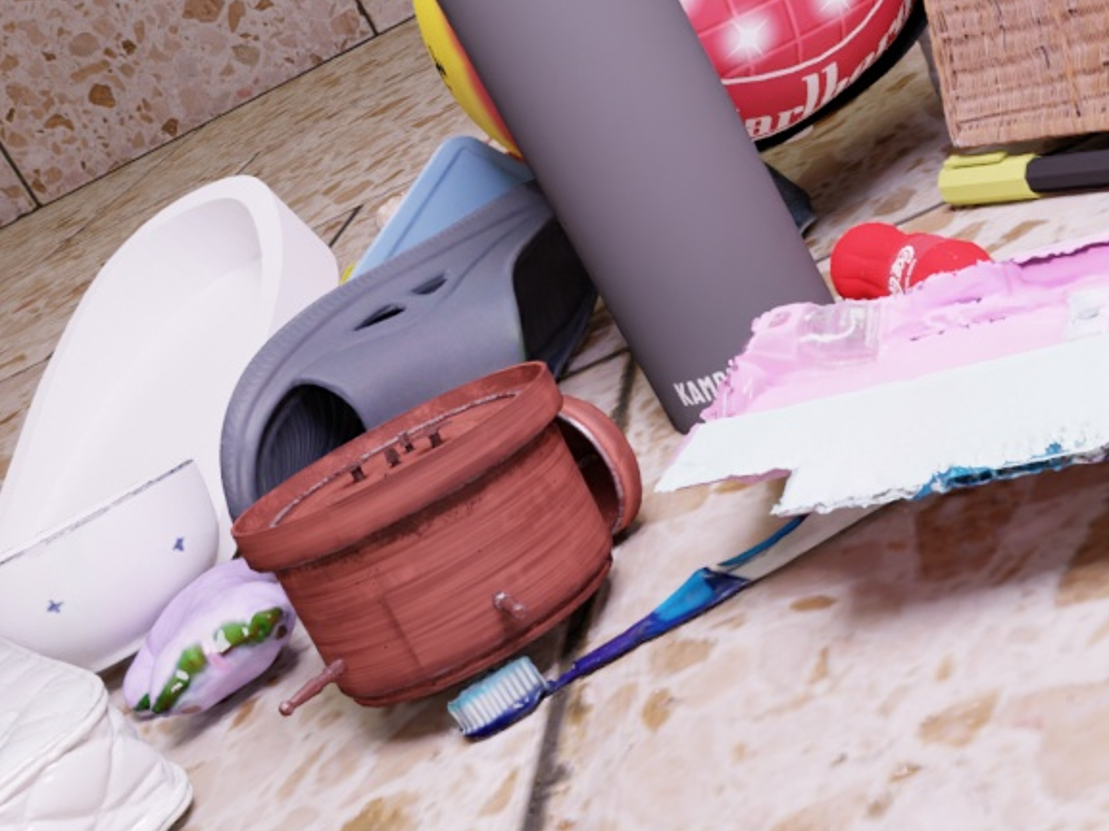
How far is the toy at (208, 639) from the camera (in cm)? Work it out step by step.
Endpoints: (136, 716), (274, 578)
Real size ≈ 7.7 cm
Apparent size = sqrt((274 - 136)^2 + (716 - 578)^2) = 195 px
Focal length ≈ 1760 px
Distance = focal length * real size / apparent size = 1760 * 7.7 / 195 = 69.5 cm
